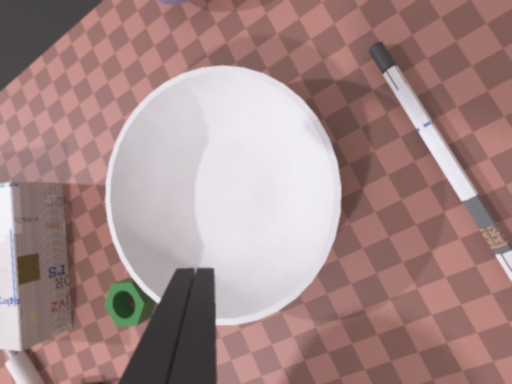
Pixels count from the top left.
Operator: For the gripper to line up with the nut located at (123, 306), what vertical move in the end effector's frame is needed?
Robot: down by 89 millimeters
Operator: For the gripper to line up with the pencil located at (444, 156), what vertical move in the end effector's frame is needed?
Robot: up by 15 millimeters
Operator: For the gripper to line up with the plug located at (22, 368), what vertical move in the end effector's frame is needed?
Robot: down by 145 millimeters
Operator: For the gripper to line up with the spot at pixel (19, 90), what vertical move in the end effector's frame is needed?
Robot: up by 27 millimeters
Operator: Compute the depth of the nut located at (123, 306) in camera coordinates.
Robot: roughly 206 millimeters
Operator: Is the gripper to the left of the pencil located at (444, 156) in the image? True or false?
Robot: true
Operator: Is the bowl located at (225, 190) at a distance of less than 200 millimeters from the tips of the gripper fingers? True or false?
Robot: true
